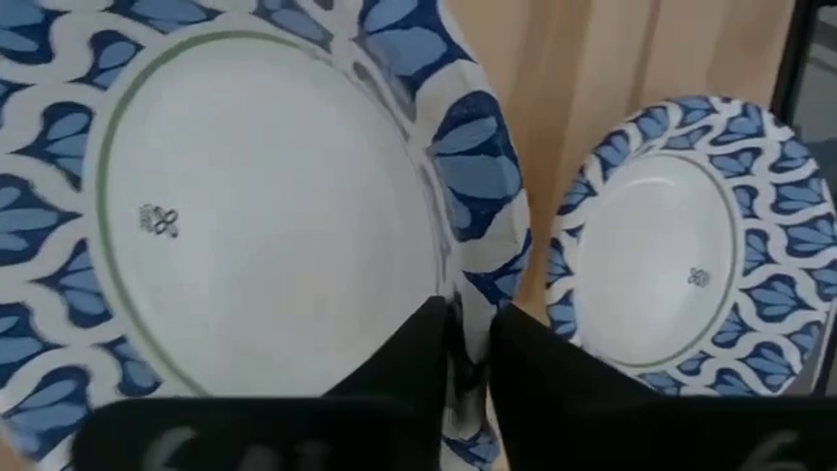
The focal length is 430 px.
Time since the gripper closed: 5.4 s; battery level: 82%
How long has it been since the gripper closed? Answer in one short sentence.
It has been 5.4 s since the gripper closed.

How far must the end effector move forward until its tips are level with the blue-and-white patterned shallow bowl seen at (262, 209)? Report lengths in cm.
To be level with the blue-and-white patterned shallow bowl seen at (262, 209), the gripper must still advance 7.4 centimeters.

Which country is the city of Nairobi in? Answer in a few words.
Kenya

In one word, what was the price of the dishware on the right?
Unknown

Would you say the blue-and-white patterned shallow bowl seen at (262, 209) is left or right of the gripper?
With respect to the fingers, the blue-and-white patterned shallow bowl seen at (262, 209) is located on the left.

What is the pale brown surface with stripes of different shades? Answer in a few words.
A wooden surface

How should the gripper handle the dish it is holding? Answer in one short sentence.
Grip the rim firmly but gently and set it down slowly so it doesn't slip or chip.

